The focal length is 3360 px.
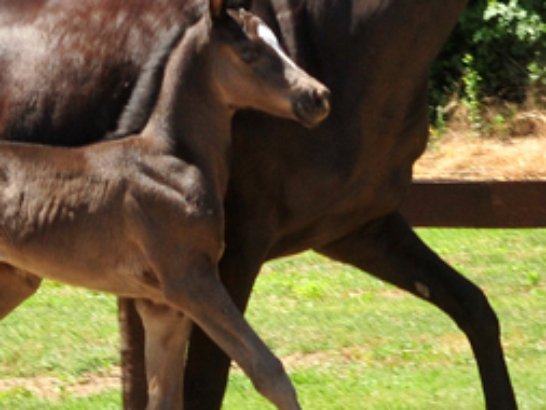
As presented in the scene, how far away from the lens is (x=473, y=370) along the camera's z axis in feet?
46.9

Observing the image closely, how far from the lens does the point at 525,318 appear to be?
16551mm

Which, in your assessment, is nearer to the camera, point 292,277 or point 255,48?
point 255,48

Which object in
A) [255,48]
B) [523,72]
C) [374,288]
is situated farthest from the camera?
[523,72]

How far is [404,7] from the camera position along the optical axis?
9.59 m

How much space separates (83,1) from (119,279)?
3.24ft

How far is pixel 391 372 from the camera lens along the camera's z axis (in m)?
14.4

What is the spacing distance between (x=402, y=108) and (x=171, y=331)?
920 mm

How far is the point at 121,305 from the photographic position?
11.4 meters

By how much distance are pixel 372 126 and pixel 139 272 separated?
84 centimetres

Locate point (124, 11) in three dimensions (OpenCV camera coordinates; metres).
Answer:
(-0.43, -0.56, 9.77)

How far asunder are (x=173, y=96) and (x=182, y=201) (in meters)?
0.35

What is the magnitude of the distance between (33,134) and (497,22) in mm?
14093

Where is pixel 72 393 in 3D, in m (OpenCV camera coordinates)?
(-0.84, 0.79, 14.00)

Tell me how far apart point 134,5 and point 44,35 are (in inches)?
11.2

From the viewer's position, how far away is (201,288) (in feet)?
29.4

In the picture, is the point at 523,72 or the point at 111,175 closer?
the point at 111,175

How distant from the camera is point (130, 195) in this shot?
913 centimetres

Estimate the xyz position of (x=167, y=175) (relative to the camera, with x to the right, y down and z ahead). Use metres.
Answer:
(-0.29, -0.08, 9.11)

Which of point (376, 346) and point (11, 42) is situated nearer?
point (11, 42)

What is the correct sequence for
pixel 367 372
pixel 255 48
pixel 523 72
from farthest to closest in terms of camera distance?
pixel 523 72
pixel 367 372
pixel 255 48

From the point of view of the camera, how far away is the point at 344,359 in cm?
1500

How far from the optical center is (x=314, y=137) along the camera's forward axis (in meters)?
9.50
